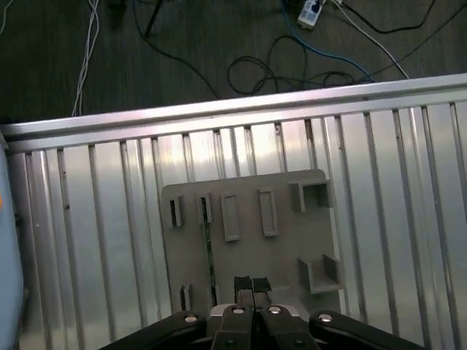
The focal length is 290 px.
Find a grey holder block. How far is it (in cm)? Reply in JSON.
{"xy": [319, 275], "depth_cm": 35.5}
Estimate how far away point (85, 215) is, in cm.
36.0
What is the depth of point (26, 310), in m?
0.352
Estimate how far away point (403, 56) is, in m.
1.265
